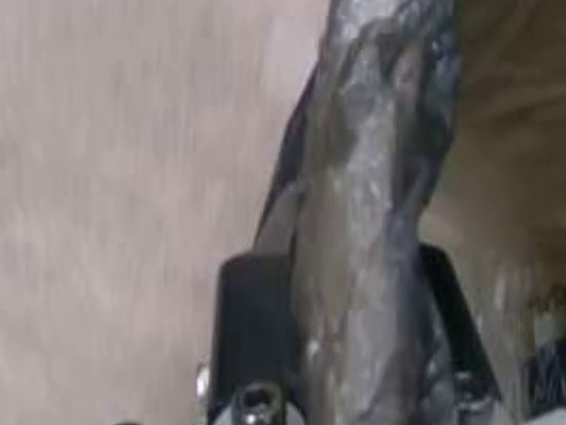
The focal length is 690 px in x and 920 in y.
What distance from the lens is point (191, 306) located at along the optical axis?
0.36 metres

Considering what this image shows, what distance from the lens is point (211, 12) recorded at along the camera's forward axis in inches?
17.45

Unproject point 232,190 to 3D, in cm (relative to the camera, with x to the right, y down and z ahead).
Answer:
(-3.0, -0.9, 40.2)

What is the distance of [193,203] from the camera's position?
1.271ft

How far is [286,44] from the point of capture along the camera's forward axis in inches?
17.91

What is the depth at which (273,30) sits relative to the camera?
456 millimetres

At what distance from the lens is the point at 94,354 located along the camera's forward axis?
33.5cm

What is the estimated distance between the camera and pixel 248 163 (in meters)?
0.41

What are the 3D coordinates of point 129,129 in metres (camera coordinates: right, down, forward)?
(-0.088, -0.035, 0.390)

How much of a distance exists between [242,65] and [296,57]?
39 millimetres

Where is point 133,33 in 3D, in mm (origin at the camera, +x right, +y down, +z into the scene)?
(-91, -80, 415)

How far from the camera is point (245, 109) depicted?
427mm

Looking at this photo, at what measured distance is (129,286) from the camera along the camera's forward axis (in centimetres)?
35.5
